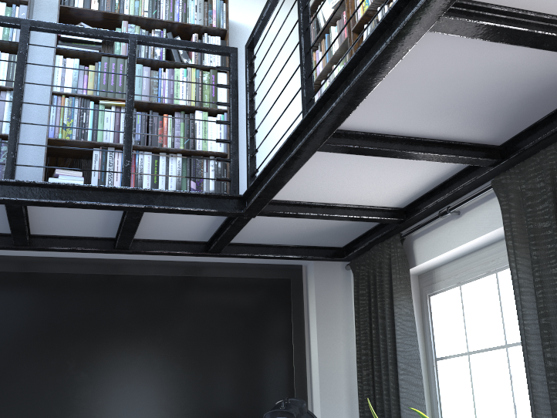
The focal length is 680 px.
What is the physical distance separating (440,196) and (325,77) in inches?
57.6

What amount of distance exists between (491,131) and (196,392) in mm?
2375

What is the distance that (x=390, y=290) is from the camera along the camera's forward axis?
3.65 m

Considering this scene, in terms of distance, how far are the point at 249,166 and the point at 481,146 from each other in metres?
1.14

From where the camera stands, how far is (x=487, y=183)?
9.85ft

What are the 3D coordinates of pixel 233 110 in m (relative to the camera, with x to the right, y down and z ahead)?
(-0.23, -0.51, 3.50)

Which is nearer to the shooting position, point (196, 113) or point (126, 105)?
point (126, 105)

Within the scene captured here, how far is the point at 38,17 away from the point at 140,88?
34.7 inches

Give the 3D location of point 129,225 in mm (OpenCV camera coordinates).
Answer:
(-755, 83, 3526)

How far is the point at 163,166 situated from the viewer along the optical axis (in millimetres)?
4011

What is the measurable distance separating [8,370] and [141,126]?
1528 mm

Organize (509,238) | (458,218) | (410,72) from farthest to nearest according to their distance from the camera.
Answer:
1. (458,218)
2. (509,238)
3. (410,72)

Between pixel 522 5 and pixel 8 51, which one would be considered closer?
pixel 522 5

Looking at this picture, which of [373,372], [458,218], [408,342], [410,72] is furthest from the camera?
[373,372]

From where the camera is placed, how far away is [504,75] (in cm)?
220

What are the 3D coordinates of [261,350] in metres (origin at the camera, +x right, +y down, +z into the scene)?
(-0.10, 0.87, 4.26)

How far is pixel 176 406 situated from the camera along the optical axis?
13.2ft

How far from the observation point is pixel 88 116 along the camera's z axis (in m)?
3.96

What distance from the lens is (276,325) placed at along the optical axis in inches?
170

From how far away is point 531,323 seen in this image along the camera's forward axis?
249cm

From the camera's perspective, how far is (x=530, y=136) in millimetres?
2644

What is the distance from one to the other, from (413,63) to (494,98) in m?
0.42

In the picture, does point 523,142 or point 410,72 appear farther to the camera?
point 523,142
